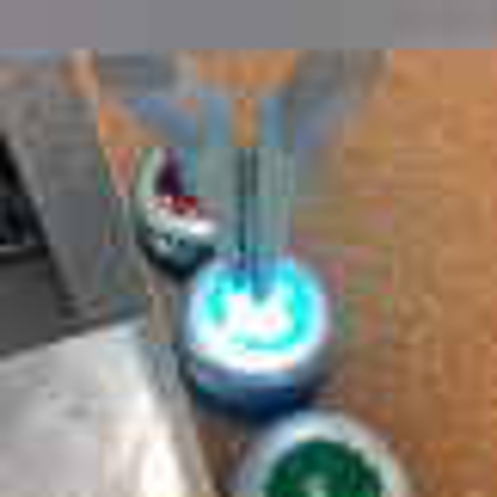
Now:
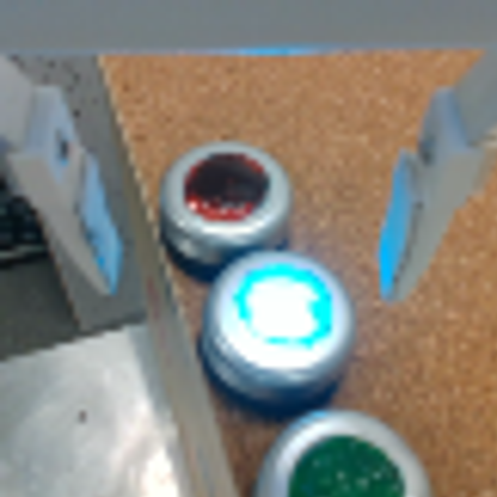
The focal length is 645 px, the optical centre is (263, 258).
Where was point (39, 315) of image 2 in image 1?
[42, 310]
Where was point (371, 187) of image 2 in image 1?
[354, 177]
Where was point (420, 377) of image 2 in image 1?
[405, 374]
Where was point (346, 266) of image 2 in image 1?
[329, 261]
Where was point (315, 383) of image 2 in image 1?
[296, 384]
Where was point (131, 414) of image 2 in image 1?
[129, 410]
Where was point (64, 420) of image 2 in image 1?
[61, 417]
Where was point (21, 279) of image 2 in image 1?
[22, 274]
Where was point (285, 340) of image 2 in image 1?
[260, 342]
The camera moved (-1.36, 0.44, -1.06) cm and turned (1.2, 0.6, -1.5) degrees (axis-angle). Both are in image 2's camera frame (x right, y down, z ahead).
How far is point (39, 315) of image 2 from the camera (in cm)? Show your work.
In image 1: (42, 310)
Lens distortion: small
With the camera's turn undone = (42, 310) rotated by (-1.2, -0.6, 1.5) degrees = (33, 318)
Disparity in x = 33 − 39 = -6 px, too small to triangulate
Estimated depth ≈ 166.9 cm
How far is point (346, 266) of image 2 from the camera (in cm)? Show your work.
In image 1: (329, 261)
Lens distortion: small
With the camera's turn undone = (329, 261) rotated by (-1.2, -0.6, 1.5) degrees = (322, 276)
Disparity in x = 322 − 346 = -24 px
Pixels from centre = 322 − 263 = 59 px
Depth = (focal length × move right − pixels from centre × move ahead) ÷ disparity = (645 × (-1.36) − 59 × (-1.06)) ÷ (-24) = (-877.2 − (-62.54)) ÷ (-24) = -814.66 ÷ (-24) = 33.9 cm
